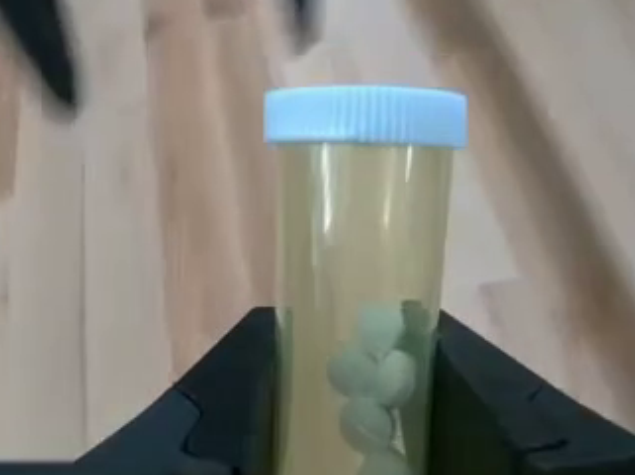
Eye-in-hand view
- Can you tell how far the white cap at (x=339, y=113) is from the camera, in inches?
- It's about 3.0 in away.
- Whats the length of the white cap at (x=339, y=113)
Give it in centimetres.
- Around 2.6 cm long.
